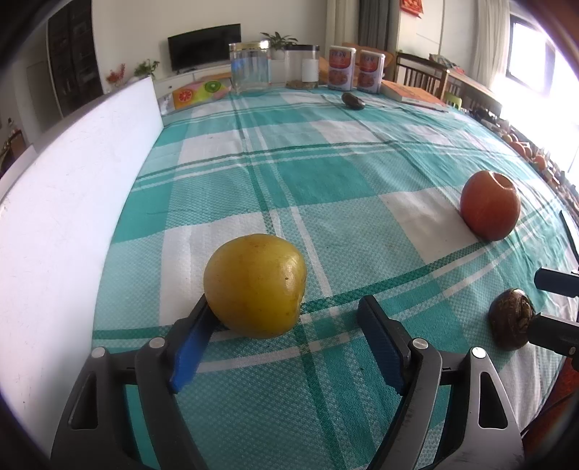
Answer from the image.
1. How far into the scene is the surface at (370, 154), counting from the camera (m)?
0.230 meters.
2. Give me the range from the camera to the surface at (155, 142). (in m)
0.265 meters.
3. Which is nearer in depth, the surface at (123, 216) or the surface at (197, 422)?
The surface at (197, 422).
